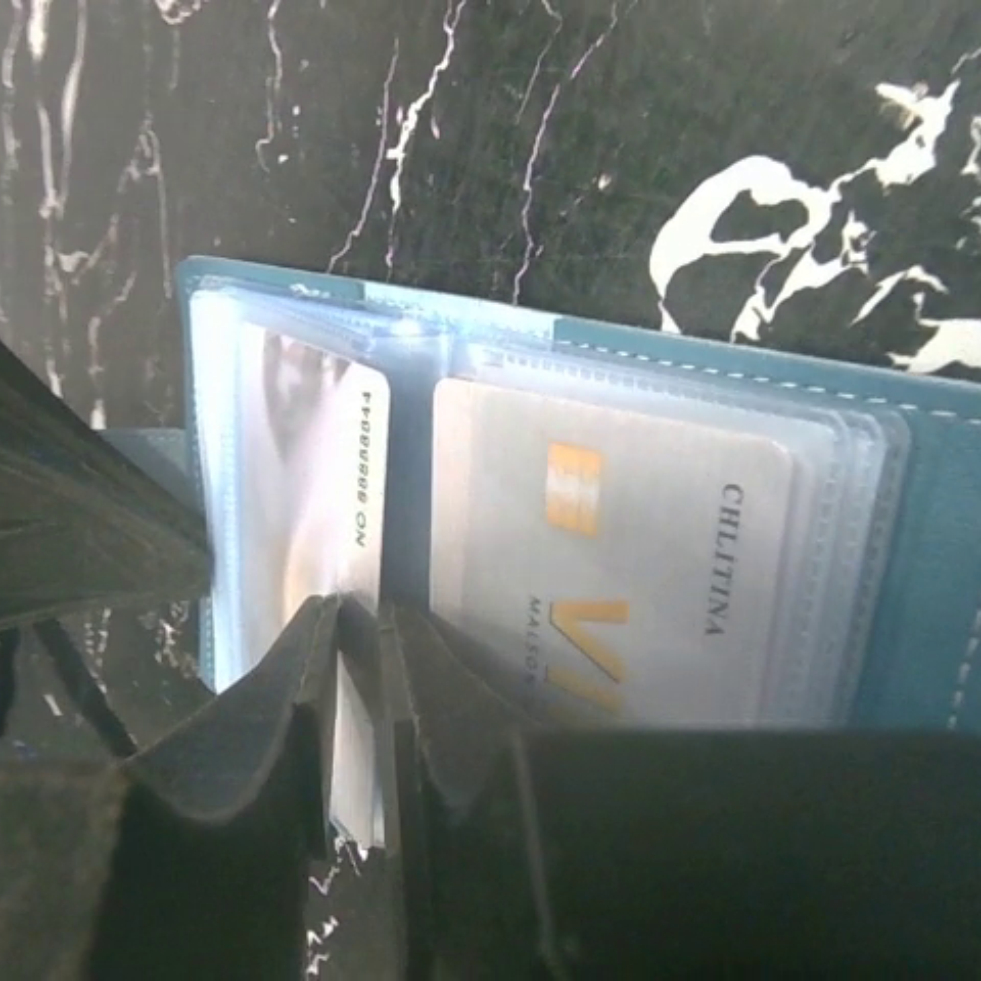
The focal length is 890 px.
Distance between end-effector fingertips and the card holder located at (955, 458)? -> 8.9 cm
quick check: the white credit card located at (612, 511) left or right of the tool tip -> right
